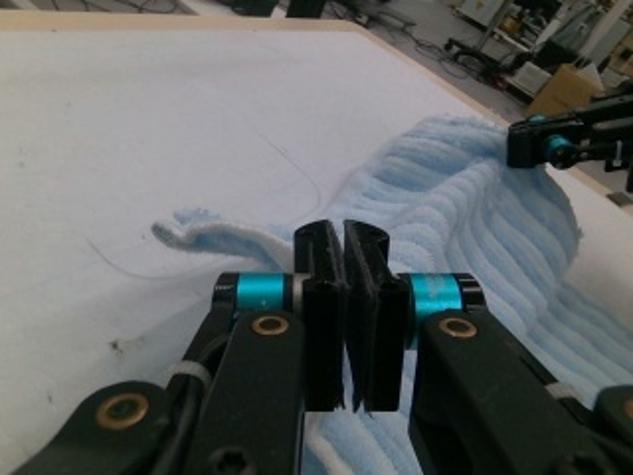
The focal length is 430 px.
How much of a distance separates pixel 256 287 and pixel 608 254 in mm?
393

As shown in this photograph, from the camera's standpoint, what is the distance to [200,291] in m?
0.190

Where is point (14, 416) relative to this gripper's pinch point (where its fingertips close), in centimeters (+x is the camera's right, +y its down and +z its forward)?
(-9.9, 4.9, 1.6)

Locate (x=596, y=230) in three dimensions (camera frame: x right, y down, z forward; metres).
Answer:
(0.256, -0.006, 0.404)

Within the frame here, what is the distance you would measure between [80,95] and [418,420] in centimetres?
27.2

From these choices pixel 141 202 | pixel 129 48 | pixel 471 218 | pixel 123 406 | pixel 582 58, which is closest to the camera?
pixel 123 406

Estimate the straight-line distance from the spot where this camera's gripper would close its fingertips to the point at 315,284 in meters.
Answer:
0.032

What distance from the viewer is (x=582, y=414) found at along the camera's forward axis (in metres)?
0.060

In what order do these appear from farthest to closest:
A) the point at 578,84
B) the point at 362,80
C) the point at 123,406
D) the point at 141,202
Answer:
the point at 578,84 > the point at 362,80 > the point at 141,202 > the point at 123,406

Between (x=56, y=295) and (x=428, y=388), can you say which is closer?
(x=428, y=388)

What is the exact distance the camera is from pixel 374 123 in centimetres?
39.1

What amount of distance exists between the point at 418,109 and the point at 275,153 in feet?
0.744

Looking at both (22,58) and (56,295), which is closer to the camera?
(56,295)

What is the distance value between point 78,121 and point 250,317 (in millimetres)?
225

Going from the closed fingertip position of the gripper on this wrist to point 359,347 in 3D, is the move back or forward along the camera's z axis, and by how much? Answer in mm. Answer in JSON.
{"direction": "back", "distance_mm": 29}

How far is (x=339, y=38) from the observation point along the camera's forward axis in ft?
1.740

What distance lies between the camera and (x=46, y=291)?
16.2 cm

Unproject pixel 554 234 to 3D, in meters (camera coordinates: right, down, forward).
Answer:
(0.146, -0.002, 0.271)

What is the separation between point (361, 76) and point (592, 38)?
3518mm

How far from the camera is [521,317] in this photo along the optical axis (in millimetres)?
245

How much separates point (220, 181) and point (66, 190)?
82 millimetres

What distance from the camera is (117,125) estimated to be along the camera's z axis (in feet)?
0.822

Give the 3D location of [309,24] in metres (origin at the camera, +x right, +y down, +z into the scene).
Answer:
(-0.009, -0.261, 0.525)

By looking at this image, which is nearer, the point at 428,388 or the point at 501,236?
the point at 428,388

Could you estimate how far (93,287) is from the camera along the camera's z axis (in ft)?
0.561

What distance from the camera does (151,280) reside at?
0.184 metres

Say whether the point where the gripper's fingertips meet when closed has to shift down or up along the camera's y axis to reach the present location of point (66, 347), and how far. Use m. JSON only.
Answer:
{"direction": "down", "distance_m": 0.032}
